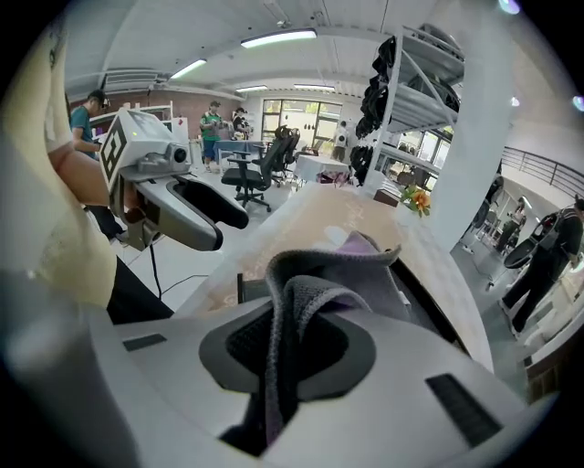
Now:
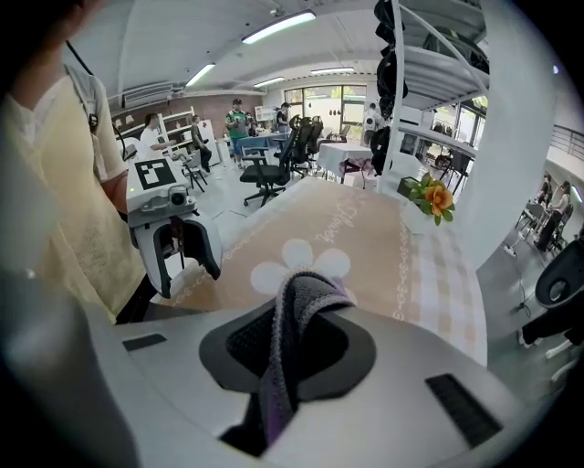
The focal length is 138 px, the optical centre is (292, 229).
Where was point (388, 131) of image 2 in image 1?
[371, 150]
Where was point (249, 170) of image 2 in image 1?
[231, 173]
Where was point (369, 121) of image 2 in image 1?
[341, 138]
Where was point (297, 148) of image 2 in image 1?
[276, 157]
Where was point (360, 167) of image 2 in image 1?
[333, 180]
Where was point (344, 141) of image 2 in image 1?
[316, 154]
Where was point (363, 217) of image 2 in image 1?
[367, 213]
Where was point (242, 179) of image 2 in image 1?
[223, 181]
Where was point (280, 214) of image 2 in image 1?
[307, 208]
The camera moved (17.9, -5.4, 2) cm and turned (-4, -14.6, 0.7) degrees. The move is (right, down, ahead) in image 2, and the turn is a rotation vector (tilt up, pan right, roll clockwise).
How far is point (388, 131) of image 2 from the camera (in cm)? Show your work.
Match in image 1: (371, 150)
Lens distortion: too large to triangulate
Depth by eye ≈ 57.2 cm
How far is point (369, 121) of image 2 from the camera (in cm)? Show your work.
Match in image 1: (341, 138)
Lens distortion: too large to triangulate
Depth by eye ≈ 319.0 cm
